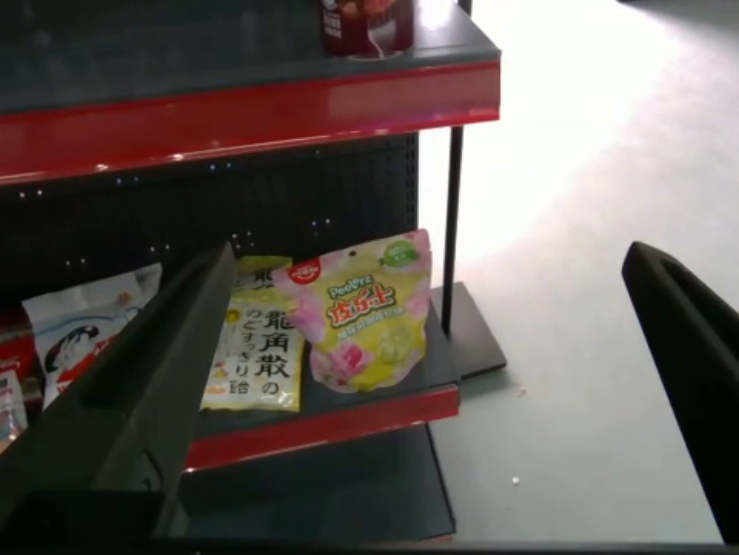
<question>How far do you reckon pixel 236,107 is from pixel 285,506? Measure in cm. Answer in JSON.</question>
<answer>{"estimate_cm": 82.8}</answer>
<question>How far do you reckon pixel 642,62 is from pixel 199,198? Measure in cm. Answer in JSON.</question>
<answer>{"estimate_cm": 245.2}</answer>
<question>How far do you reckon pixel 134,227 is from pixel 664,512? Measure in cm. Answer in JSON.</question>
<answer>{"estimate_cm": 121.7}</answer>
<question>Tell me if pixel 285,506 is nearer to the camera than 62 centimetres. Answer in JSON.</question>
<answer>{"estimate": false}</answer>
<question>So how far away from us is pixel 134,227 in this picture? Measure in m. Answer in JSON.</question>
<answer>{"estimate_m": 0.774}</answer>
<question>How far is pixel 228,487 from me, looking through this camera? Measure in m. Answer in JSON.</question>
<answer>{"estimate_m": 0.976}</answer>
